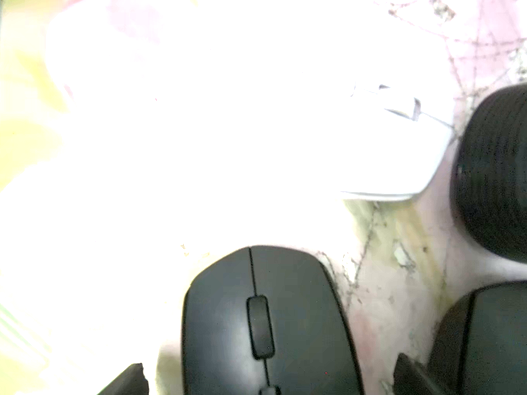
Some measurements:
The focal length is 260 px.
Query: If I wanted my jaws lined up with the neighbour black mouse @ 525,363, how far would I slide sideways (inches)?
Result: Should be 3.2 inches to the right.
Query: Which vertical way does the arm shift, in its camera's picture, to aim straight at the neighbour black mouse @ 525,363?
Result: Up, as the camera sees it.
